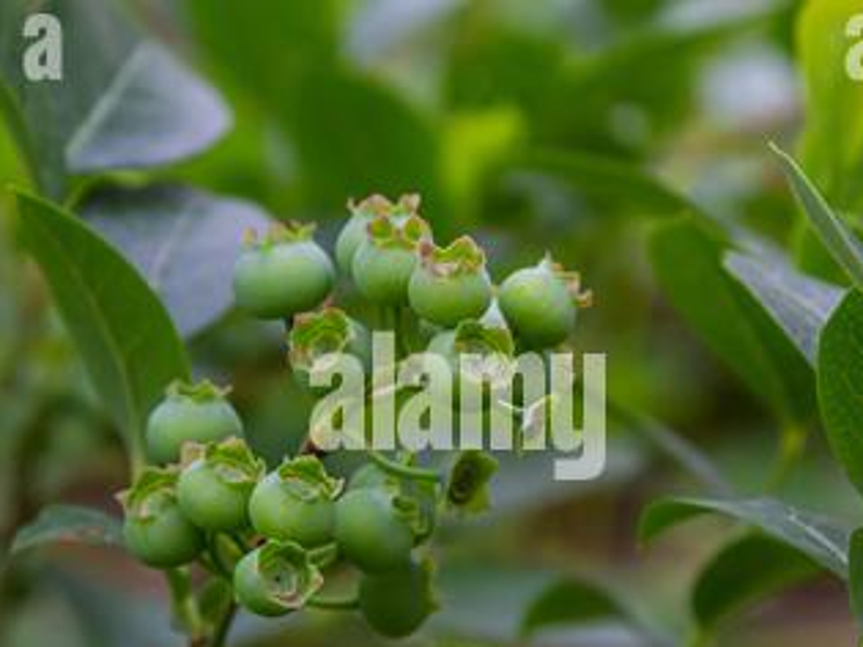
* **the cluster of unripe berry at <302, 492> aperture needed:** 4.5 cm
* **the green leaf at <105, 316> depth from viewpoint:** 37.3 cm
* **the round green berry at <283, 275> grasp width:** 1.1 cm
